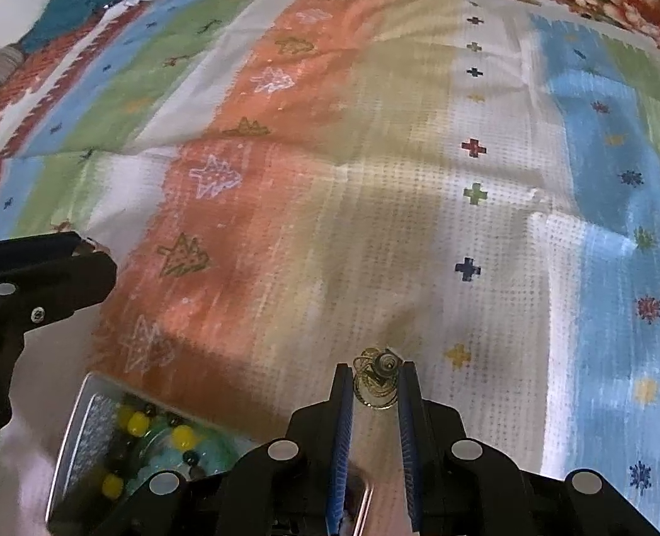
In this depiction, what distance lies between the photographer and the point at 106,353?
223mm

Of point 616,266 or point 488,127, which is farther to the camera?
point 488,127

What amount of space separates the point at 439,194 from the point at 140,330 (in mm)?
221

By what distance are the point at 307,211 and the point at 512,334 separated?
0.514 feet

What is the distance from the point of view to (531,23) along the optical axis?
15.26 inches

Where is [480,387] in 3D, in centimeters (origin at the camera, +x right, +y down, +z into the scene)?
(8.2, 6.5, 19.4)

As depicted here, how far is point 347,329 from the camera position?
0.738 feet

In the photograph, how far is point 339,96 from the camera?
322mm

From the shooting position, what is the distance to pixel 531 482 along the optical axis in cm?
6.5

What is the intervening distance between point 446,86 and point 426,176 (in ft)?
0.399

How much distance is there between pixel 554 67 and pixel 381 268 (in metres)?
0.323

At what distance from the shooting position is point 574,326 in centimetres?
20.6

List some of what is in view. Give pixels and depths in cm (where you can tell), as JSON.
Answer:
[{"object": "small gold ornate ring", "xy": [378, 378]}, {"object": "shiny metal tray", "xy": [79, 422], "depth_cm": 14.9}]

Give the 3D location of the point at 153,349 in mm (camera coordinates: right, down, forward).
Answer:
(-115, 50, 228)

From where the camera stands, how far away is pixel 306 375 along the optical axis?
0.215 metres

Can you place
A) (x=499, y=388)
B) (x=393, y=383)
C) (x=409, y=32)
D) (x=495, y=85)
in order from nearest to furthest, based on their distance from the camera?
(x=393, y=383) < (x=499, y=388) < (x=495, y=85) < (x=409, y=32)

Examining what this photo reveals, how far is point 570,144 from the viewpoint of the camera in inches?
10.87

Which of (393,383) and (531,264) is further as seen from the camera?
(531,264)
